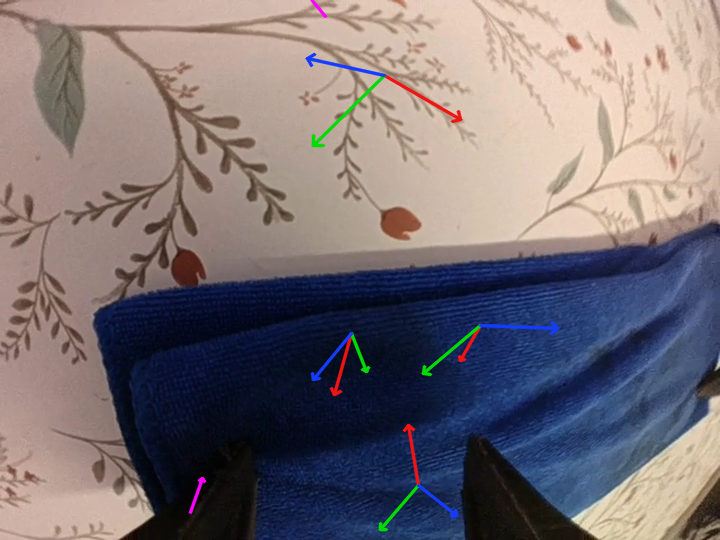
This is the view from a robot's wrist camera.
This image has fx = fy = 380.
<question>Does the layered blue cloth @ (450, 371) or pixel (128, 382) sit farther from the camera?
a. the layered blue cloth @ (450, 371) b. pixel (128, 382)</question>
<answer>a</answer>
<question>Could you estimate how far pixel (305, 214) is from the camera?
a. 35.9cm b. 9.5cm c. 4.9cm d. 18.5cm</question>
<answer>b</answer>
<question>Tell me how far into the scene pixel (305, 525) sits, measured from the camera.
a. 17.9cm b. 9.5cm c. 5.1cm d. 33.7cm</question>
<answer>b</answer>
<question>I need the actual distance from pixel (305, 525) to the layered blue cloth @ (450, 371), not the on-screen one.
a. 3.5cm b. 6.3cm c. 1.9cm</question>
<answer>b</answer>
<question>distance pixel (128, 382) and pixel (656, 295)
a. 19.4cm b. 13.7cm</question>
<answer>a</answer>
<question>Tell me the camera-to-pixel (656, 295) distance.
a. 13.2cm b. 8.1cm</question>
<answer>a</answer>
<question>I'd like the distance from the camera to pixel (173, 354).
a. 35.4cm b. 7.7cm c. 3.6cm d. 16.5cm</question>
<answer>b</answer>
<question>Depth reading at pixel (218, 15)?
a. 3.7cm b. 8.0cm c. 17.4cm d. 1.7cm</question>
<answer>b</answer>
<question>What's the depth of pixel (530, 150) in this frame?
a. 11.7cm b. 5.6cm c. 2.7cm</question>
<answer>a</answer>
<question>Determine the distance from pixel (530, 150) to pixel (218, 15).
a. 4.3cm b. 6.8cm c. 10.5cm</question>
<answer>c</answer>
